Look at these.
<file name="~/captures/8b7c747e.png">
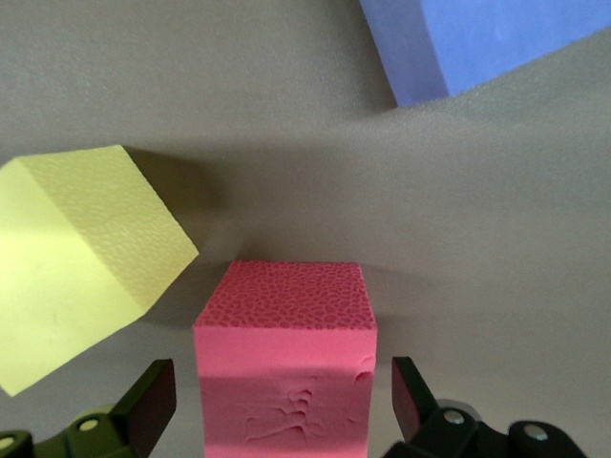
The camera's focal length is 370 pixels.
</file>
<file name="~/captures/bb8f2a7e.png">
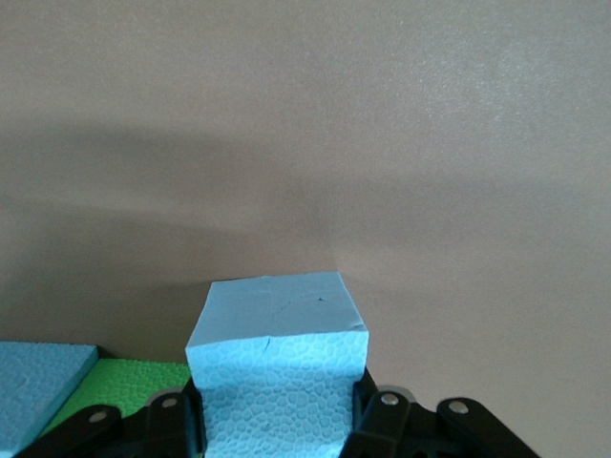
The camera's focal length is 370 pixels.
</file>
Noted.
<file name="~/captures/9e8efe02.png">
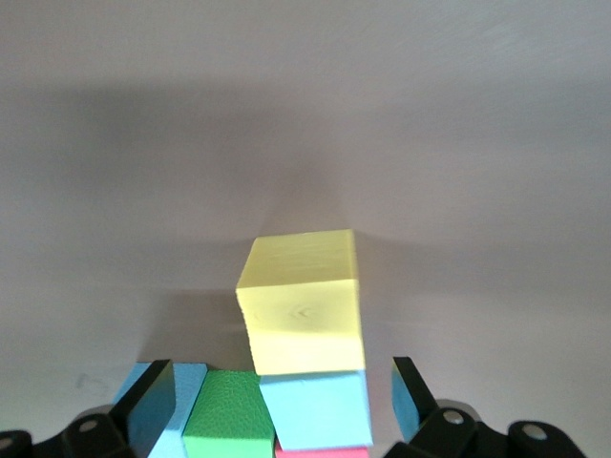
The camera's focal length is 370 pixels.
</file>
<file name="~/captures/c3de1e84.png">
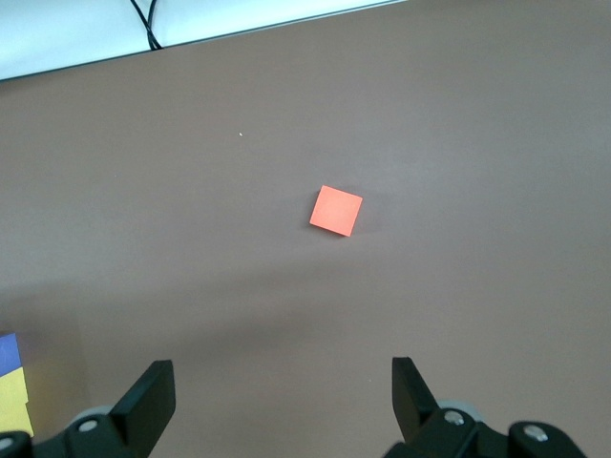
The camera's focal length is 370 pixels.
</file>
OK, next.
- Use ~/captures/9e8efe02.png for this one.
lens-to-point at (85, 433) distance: 4 in
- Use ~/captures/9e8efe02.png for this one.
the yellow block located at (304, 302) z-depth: 7 in
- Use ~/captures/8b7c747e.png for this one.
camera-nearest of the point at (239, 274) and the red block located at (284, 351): the red block located at (284, 351)
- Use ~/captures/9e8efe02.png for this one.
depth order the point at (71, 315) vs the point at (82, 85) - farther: the point at (71, 315)
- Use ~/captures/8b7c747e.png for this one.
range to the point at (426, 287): 7 in
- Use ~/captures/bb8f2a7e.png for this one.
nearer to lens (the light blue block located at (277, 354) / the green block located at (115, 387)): the light blue block
